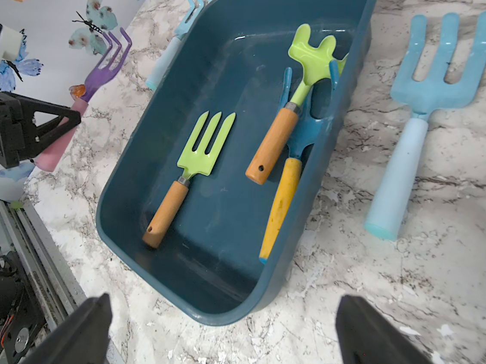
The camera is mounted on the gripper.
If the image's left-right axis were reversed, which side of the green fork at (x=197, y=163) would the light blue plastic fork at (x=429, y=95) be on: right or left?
Left
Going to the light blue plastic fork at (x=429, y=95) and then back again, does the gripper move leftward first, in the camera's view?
No
